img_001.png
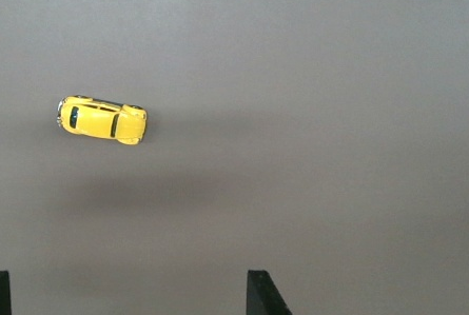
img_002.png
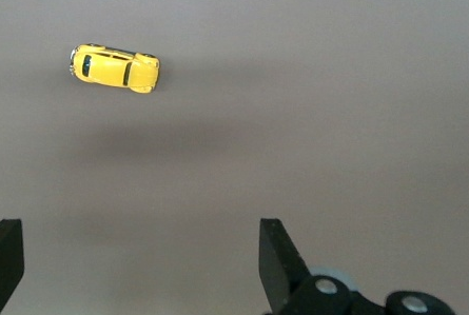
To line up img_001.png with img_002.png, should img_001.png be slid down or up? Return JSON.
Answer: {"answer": "up"}
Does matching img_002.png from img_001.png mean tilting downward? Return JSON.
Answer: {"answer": "yes"}
